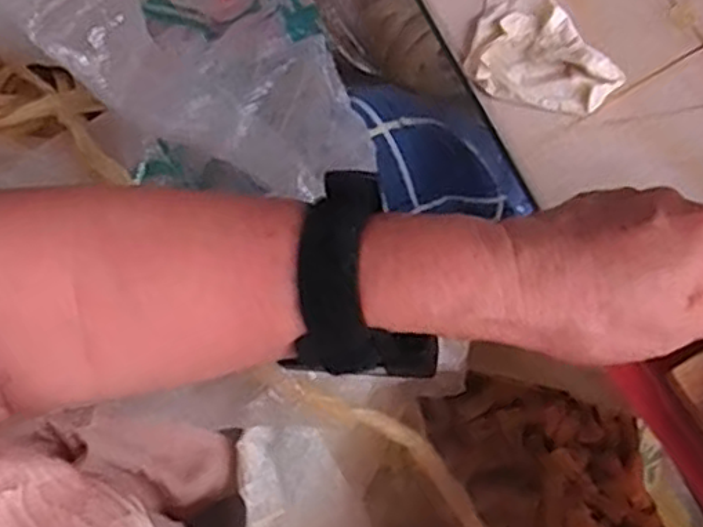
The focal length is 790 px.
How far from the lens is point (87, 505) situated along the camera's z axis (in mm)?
228

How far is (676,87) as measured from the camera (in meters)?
0.402

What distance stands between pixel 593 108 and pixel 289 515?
0.270m

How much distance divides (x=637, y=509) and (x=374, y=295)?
1.329 feet

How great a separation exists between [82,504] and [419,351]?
0.494 ft

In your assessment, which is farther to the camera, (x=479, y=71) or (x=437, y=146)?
(x=437, y=146)

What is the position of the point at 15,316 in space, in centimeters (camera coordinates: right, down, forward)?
(-11.0, 1.8, 27.8)

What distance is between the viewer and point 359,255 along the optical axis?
0.278m

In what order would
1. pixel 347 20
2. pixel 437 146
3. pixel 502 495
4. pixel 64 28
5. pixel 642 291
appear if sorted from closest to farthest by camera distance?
pixel 642 291 → pixel 64 28 → pixel 437 146 → pixel 502 495 → pixel 347 20

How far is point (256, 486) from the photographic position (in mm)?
417

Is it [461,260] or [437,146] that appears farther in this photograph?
[437,146]

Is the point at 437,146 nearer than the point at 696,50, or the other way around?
the point at 696,50

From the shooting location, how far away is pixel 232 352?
29.9cm

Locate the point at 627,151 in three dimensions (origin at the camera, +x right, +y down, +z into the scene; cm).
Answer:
(14.1, -5.7, 39.2)

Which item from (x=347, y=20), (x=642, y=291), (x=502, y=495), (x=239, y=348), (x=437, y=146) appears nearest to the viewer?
(x=642, y=291)

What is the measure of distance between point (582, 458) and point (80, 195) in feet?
1.435

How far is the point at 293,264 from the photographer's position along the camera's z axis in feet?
0.925

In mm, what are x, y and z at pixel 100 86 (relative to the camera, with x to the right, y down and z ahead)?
(-122, -87, 408)

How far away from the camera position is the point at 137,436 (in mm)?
430

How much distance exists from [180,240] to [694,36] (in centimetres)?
29.7

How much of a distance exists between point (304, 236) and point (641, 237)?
0.395 ft

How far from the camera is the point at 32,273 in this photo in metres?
0.278

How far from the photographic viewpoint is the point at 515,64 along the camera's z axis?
0.414 meters
